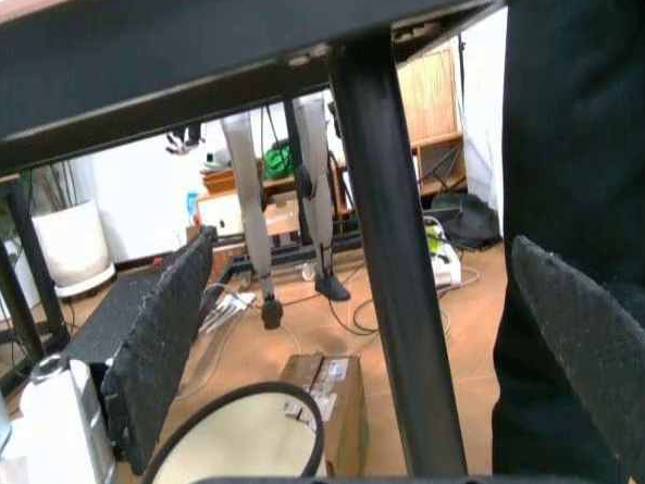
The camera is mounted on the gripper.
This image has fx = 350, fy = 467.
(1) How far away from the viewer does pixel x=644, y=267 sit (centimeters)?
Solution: 37.9cm
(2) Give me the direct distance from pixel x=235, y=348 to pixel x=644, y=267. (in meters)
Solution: 1.442m
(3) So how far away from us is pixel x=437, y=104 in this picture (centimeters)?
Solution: 229.9cm
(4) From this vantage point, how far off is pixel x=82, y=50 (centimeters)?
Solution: 18.2cm
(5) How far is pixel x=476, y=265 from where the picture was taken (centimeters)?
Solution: 176.7cm
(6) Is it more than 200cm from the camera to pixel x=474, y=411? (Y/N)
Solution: N
